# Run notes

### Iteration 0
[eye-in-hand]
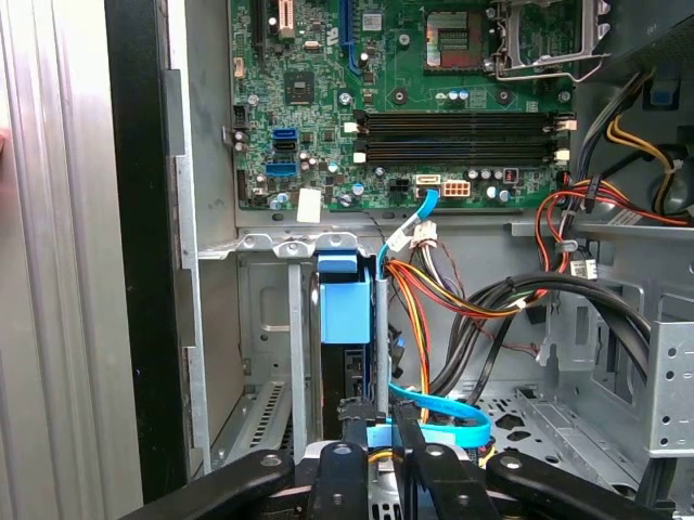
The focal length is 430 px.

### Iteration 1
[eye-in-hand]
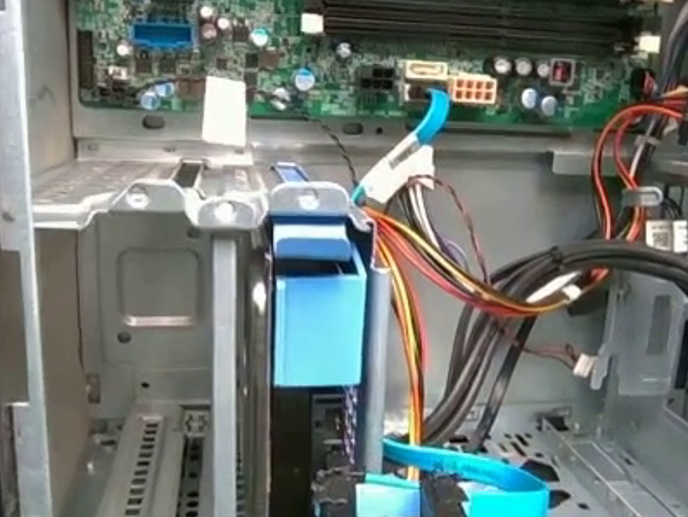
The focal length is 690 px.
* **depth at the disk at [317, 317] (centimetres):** 15.7
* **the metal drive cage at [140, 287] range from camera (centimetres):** 30.5
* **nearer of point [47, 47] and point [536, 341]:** point [47, 47]
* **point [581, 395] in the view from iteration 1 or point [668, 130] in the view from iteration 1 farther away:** point [581, 395] in the view from iteration 1
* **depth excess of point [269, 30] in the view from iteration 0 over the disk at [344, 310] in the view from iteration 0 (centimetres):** 11.7
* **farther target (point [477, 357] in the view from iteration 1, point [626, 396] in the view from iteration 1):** point [626, 396] in the view from iteration 1
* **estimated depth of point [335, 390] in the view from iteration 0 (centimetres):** 19.2
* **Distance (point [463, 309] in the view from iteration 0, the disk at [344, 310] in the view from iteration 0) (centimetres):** 11.4
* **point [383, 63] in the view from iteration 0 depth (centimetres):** 30.6
